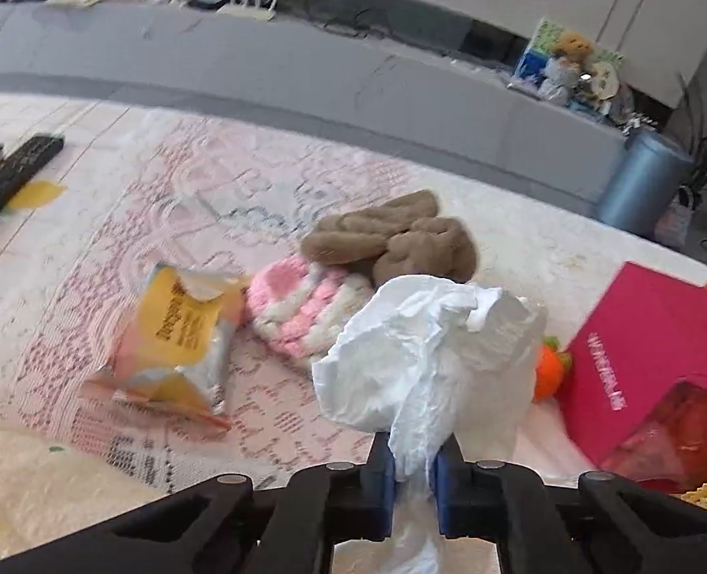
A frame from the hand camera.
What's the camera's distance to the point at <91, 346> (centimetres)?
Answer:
30 cm
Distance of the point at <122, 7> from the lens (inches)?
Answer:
59 in
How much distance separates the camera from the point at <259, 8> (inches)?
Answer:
65 in
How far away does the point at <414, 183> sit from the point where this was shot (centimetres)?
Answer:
58 cm
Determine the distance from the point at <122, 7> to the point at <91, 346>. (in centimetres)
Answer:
178 cm
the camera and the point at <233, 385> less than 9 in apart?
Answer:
No
